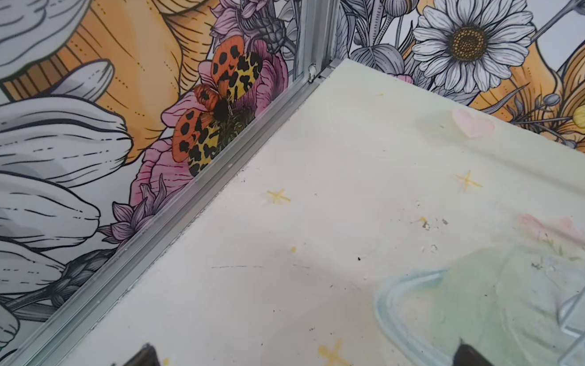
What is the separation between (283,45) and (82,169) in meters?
0.271

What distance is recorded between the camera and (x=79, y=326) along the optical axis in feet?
0.822

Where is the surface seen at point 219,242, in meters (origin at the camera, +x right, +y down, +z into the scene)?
(-0.061, 0.047, 0.251)

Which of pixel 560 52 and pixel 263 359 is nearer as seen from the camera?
pixel 263 359

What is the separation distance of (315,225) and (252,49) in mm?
205

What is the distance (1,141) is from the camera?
180mm

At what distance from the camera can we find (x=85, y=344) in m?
0.203

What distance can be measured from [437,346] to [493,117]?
0.945 feet

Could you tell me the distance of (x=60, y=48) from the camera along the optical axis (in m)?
0.186

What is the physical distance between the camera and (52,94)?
19.2 centimetres

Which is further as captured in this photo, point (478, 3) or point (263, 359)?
point (478, 3)

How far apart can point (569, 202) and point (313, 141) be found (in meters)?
0.270

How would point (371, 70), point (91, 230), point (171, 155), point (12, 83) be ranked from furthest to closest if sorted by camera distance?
point (371, 70), point (171, 155), point (91, 230), point (12, 83)

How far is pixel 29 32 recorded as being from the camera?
171mm

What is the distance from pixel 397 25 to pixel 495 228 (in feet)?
0.874

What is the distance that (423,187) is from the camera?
11.58 inches

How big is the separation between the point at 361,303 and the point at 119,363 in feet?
0.557

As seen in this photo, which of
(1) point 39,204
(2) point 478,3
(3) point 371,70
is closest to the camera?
(1) point 39,204

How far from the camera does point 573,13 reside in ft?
0.946

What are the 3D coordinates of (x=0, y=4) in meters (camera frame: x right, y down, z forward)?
(-0.143, -0.082, 0.157)

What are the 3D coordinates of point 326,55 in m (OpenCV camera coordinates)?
(0.051, -0.177, 0.450)

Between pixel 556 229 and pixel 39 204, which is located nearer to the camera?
pixel 39 204

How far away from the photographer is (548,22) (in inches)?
11.94
